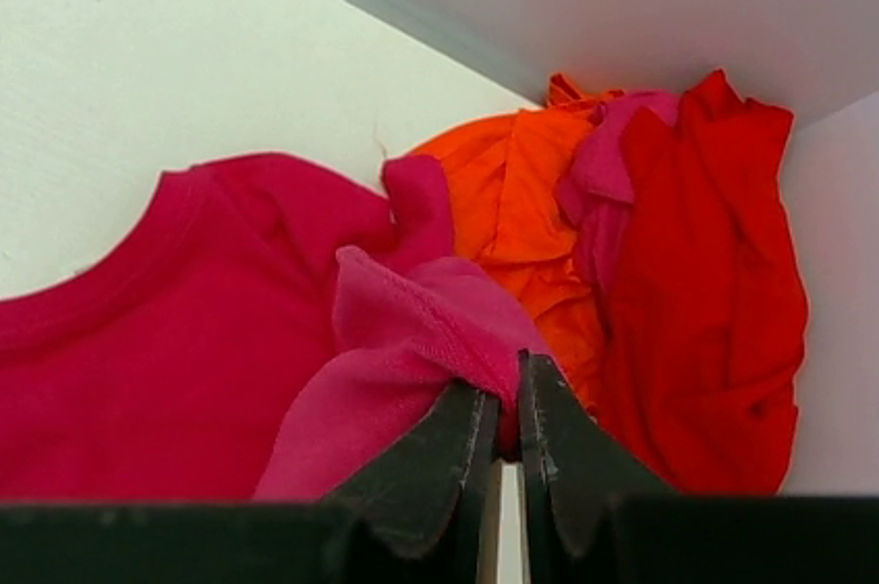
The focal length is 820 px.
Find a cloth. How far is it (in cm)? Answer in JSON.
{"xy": [705, 301], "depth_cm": 53.9}
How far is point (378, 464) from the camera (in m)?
0.092
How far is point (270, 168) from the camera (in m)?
0.519
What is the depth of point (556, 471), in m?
0.084
